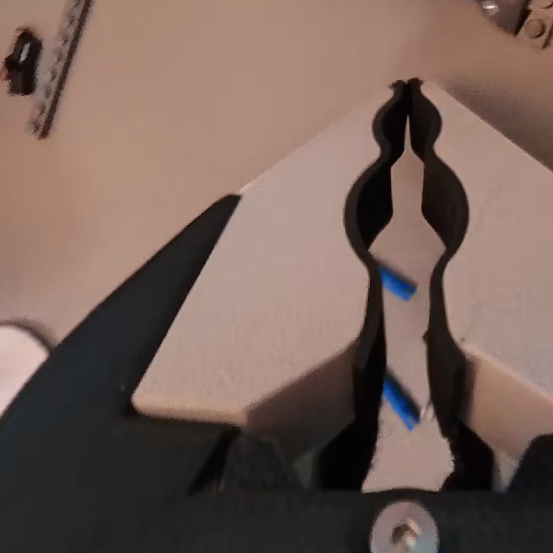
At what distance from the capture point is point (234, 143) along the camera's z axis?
201 mm

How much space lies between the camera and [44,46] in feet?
0.78

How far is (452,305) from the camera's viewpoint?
75 millimetres

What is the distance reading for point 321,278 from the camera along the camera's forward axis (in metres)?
0.08

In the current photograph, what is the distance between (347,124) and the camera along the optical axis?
11.0cm

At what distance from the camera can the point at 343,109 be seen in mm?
173

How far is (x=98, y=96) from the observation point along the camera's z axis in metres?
0.23
